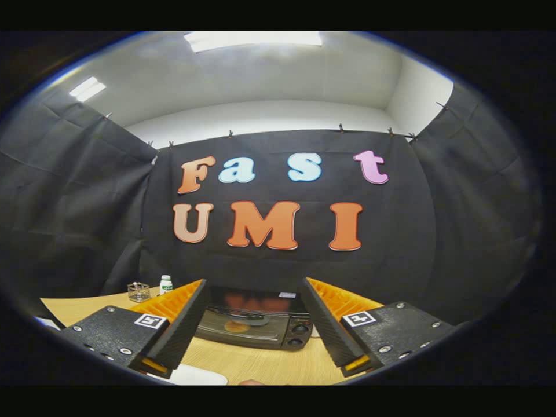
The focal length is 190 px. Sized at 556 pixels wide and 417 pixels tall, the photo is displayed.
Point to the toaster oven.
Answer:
(253, 324)

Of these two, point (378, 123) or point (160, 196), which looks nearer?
point (160, 196)

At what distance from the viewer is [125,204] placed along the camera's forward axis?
3.319 ft

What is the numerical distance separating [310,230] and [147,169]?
128.1cm

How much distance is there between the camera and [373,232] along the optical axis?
0.98 meters

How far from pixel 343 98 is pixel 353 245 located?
2.17 m

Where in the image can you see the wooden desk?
(251,361)

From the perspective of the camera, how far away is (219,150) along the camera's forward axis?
48.43 inches

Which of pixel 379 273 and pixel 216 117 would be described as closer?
pixel 379 273

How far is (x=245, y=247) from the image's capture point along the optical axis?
1.05m

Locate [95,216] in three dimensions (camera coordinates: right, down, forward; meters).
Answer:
(-1.118, 0.039, 0.758)

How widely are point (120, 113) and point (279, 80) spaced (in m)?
2.24

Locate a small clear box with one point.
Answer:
(138, 292)

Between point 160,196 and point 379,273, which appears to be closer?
point 379,273

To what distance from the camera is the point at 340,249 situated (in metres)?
0.99

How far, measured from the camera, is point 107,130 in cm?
71.8

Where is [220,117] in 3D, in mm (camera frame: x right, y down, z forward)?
(-650, -1257, 1950)

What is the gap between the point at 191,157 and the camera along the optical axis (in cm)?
123.9

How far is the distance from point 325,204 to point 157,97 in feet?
8.10

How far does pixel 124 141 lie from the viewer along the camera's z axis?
0.90 m

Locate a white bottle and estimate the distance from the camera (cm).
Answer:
[165, 284], 64.9 cm
